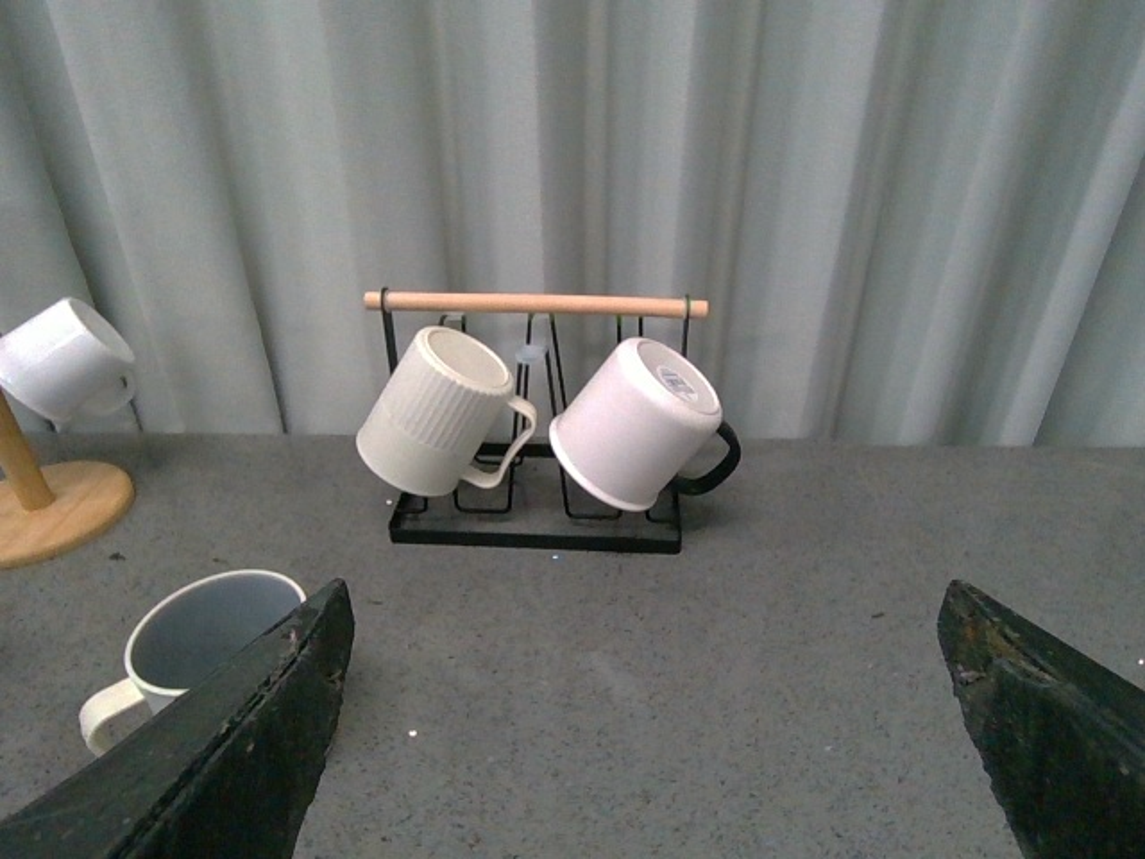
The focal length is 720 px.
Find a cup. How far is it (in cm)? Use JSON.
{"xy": [448, 392], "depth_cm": 46.1}
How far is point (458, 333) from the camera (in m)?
0.511
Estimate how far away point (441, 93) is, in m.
0.566
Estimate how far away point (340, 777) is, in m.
0.380
